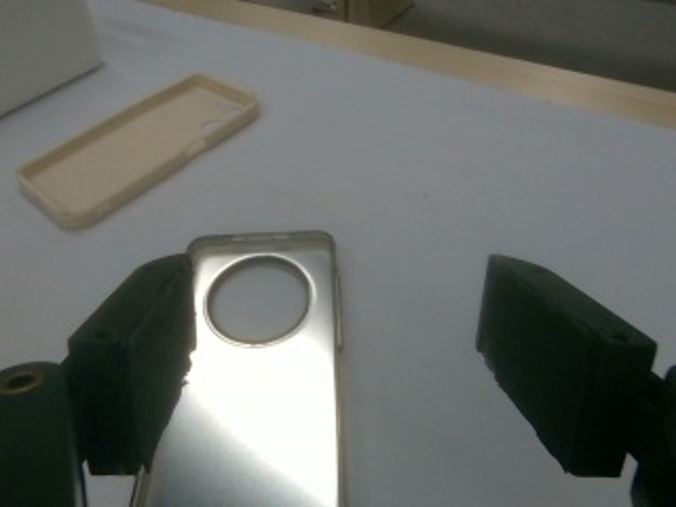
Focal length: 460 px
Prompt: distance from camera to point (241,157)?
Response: Around 31.2 cm.

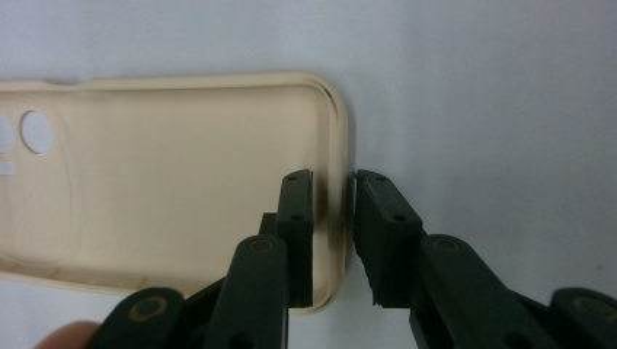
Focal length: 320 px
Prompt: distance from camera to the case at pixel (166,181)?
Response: Around 12.1 cm.

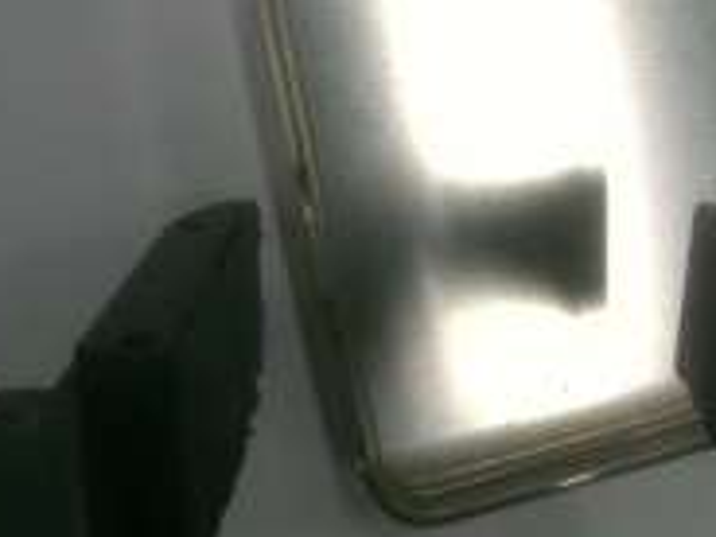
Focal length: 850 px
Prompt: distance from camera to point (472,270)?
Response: Around 12.1 cm.

